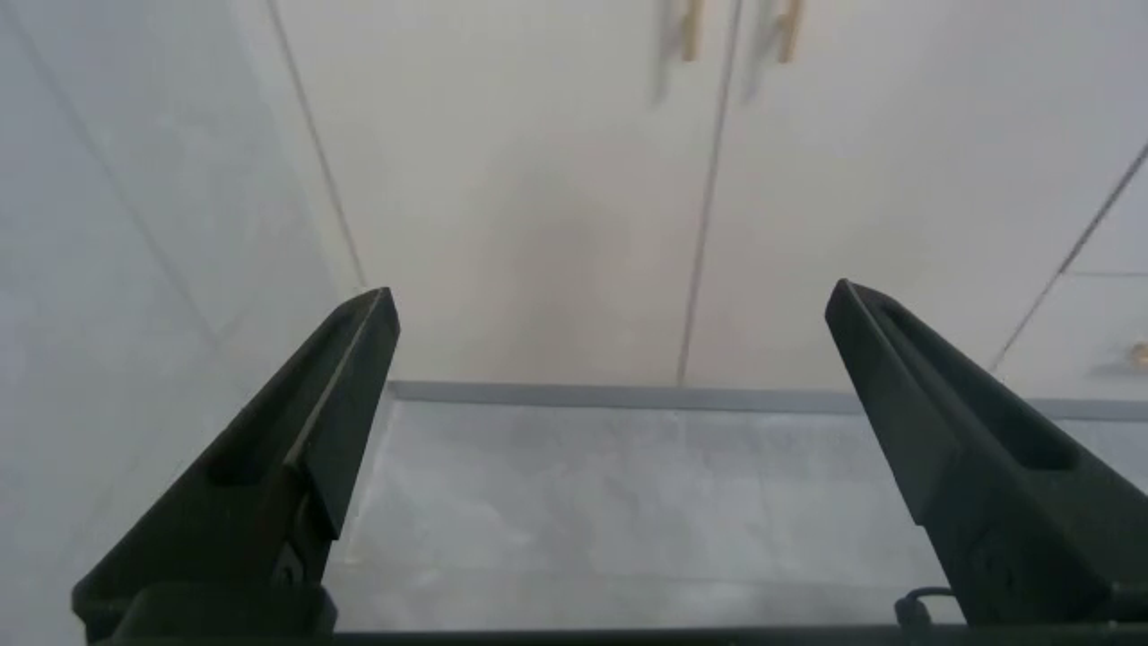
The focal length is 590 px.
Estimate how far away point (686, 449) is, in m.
0.814
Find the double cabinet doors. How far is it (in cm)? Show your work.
Position in the image: (537, 180)
Edges: (338, 194), (1105, 194)
Apparent span = 1105 - 338 = 767 px
True span ≈ 74.6 cm
Distance from the camera = focal length · true span / apparent span = 590 · 74.6 / 767 = 57.4 cm
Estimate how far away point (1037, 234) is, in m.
0.587
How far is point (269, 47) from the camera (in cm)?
49.7
